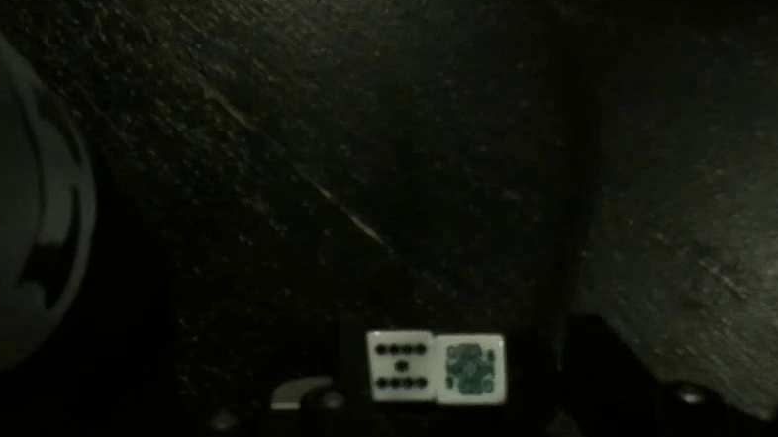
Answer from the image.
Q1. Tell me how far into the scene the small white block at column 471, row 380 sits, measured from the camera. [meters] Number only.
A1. 0.163

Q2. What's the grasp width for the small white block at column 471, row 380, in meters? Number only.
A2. 0.016

